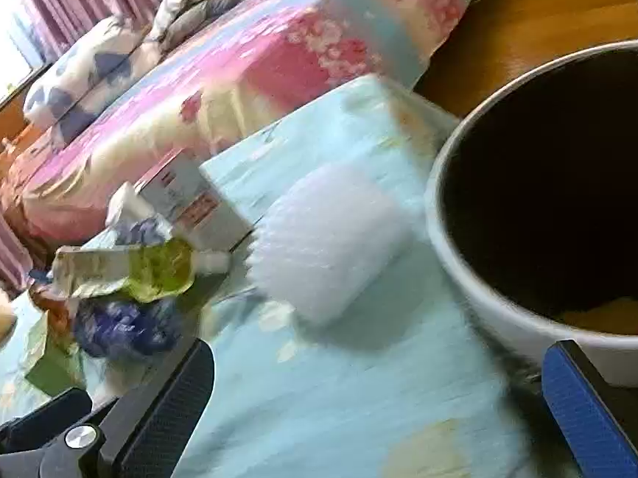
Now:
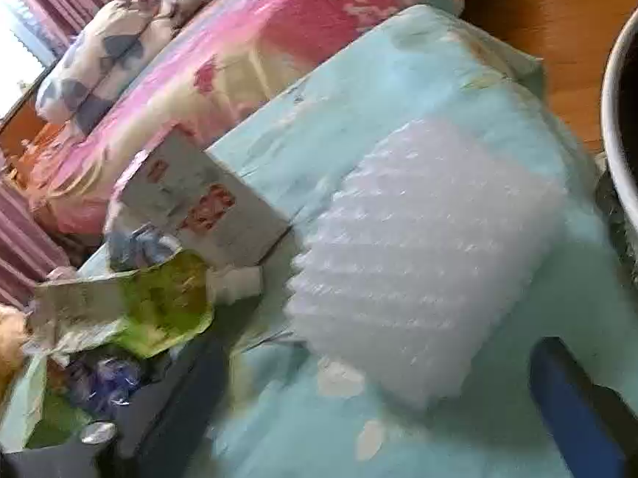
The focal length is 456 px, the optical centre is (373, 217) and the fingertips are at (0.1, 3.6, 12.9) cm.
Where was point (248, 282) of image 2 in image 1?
[220, 263]
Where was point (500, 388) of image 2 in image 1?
[363, 319]
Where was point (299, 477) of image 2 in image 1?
[241, 376]
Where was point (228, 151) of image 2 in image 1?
[213, 171]
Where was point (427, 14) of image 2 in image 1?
[374, 84]
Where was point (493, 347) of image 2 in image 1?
[363, 298]
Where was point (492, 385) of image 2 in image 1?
[359, 318]
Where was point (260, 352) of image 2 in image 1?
[224, 305]
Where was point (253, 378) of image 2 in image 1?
[216, 322]
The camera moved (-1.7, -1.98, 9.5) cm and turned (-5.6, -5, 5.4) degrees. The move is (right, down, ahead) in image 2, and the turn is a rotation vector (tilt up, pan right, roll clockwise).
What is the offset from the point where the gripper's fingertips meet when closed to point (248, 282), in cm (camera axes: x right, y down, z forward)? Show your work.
Match in image 1: (220, 263)
Lens distortion: small
Without the rotation = (220, 263) rotated by (5.6, 5, -5.4) degrees = (267, 230)
Shift in y = 230 - 282 = -52 px
Pixels from centre = 230 - 217 = 13 px
Depth = (focal length * move down - pixels from centre * move ahead) / shift = (456 * (-1.98) - 13 * 9.5) / (-52) = (-902.88 - 123.5) / (-52) = -1026.38 / (-52) = 19.7 cm
Right of the camera ~ -5.6 cm
Down from the camera ~ 2.9 cm
Offset = (right, down, depth) - fingertips = (-5.6, 2.9, 19.7) - (0.1, 3.6, 12.9) = (-5.7, -0.7, 6.8) cm
Between the fingers? no
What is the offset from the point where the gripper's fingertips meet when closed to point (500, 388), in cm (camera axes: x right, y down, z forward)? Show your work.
Match in image 1: (363, 319)
Lens distortion: too large to triangulate
Depth by eye ~ 11.1 cm
Right of the camera ~ 3.4 cm
Down from the camera ~ 4.5 cm
Offset = (right, down, depth) - fingertips = (3.4, 4.5, 11.1) - (0.1, 3.6, 12.9) = (3.3, 0.9, -1.8) cm
Between the fingers? maybe
